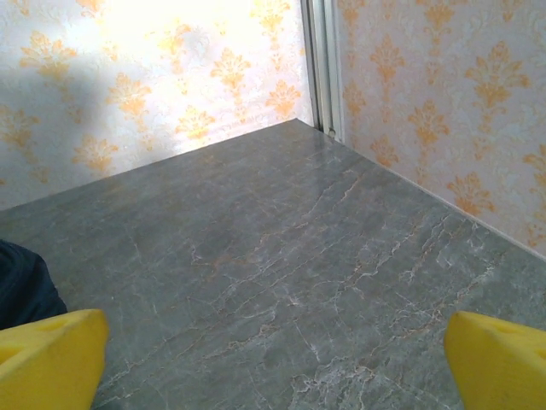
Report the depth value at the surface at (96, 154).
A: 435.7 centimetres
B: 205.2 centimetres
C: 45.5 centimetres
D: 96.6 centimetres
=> C
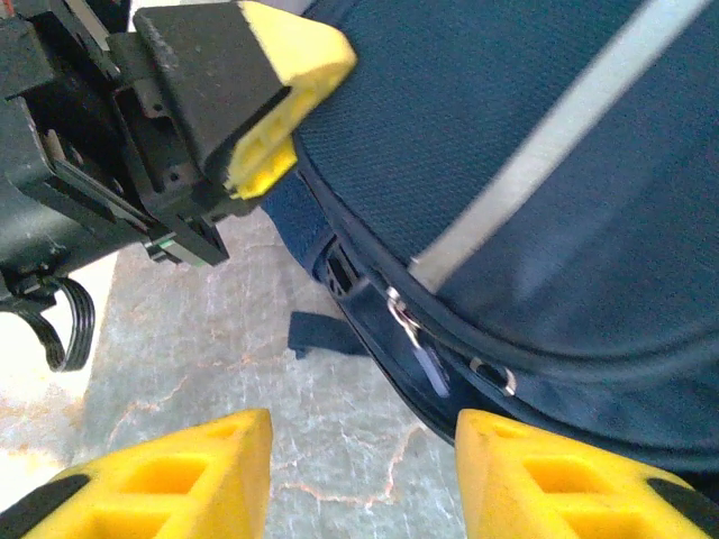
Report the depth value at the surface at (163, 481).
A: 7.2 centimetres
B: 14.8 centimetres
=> A
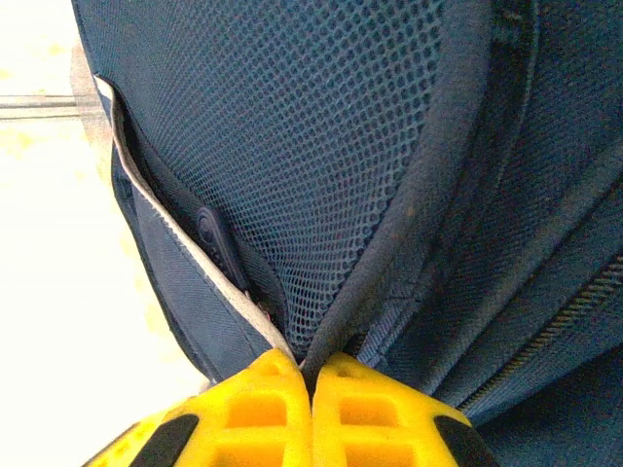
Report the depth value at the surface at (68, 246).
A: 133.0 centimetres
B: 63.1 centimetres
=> B
